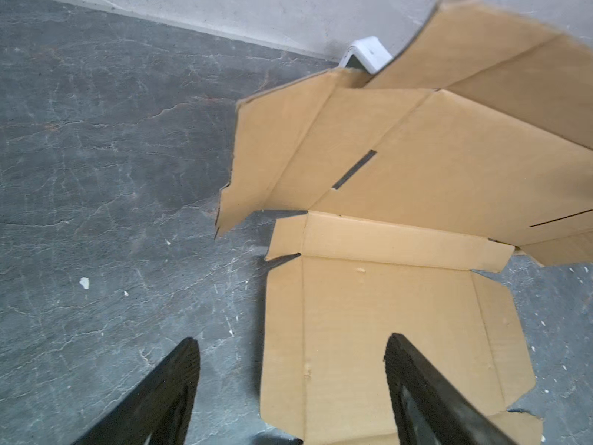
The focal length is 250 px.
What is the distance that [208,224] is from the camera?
26.8 centimetres

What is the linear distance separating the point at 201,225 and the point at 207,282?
56mm

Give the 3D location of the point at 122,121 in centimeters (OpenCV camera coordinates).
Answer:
(-19.6, -10.6, 27.2)

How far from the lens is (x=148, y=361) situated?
0.216m

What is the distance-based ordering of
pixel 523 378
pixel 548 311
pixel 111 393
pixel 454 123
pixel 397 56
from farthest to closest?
pixel 548 311
pixel 523 378
pixel 111 393
pixel 454 123
pixel 397 56

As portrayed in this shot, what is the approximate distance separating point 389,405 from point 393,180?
0.714 feet

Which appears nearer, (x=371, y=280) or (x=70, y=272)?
(x=70, y=272)

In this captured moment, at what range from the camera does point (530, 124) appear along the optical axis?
141 millimetres

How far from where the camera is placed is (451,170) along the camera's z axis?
7.17 inches

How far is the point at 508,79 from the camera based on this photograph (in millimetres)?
105

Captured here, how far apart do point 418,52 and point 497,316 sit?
404mm

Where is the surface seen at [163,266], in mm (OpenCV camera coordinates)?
(-129, 39, 242)

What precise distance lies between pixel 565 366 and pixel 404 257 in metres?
0.303

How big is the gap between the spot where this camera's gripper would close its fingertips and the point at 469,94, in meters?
0.137

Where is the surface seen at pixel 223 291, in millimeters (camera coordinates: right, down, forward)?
(-74, 64, 252)

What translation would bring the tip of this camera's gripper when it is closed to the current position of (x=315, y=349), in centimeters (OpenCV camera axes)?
(2.0, 7.1, 15.8)

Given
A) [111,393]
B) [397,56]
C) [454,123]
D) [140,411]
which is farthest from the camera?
[111,393]

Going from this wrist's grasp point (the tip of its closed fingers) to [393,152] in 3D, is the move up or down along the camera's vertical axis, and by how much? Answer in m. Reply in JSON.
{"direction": "up", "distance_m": 0.089}

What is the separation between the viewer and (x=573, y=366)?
1.245 feet

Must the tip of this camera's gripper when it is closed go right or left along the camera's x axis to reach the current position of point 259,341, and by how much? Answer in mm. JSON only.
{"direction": "left", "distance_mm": 34}

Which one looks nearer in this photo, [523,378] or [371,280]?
[371,280]

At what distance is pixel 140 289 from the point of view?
230mm

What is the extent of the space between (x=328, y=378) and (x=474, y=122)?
23.4 centimetres

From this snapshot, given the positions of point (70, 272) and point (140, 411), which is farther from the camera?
point (70, 272)

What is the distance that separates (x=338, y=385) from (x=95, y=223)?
0.904ft

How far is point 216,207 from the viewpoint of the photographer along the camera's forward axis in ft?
0.909

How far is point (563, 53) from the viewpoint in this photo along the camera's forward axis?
0.289ft
